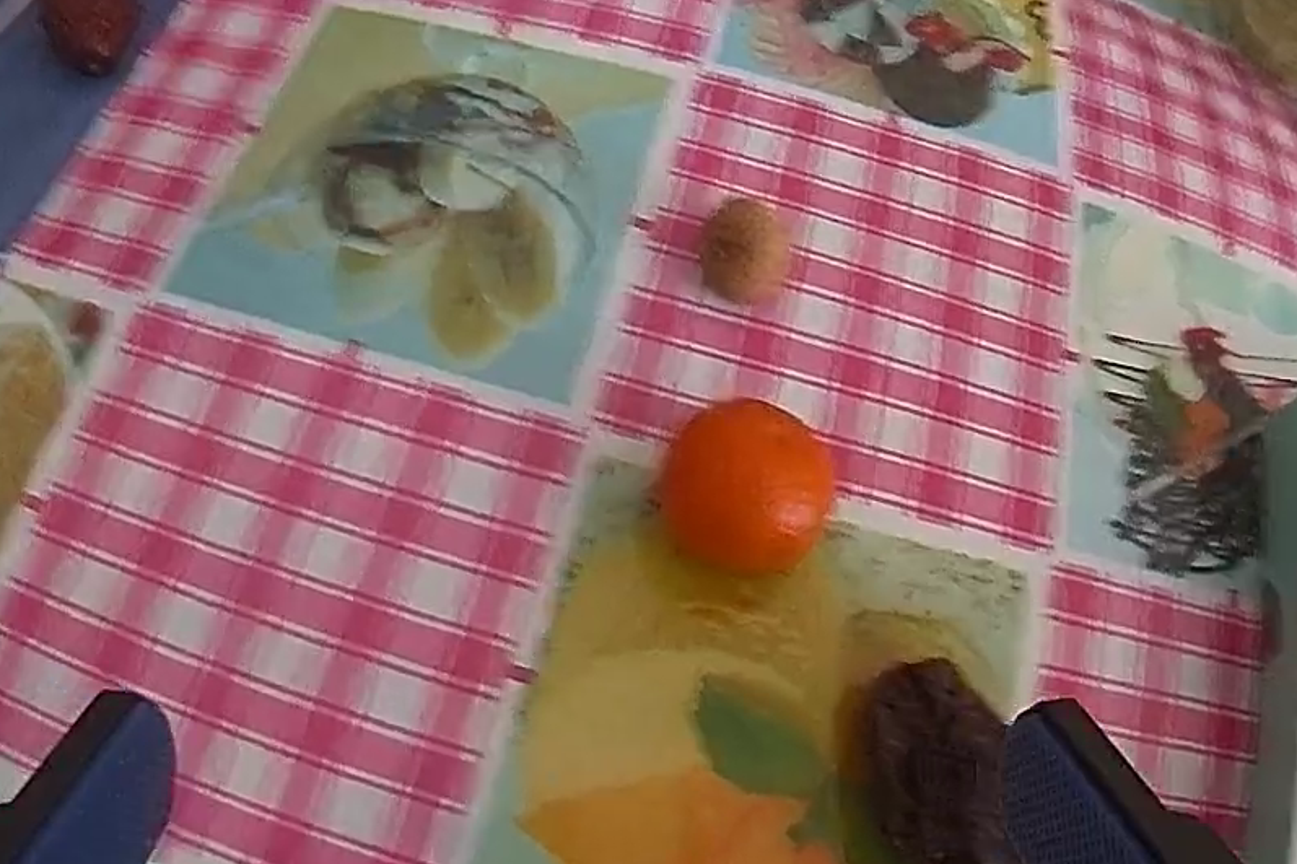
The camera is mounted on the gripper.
To put the dark wrinkled fruit at column 936, row 801 dead centre, is aiming the camera a bit more to the right the correct fix?
Yes.
To centre the dark wrinkled fruit at column 936, row 801 in the photo, should the dark wrinkled fruit at column 936, row 801 be slid right or left, as seen from the camera?
Left.
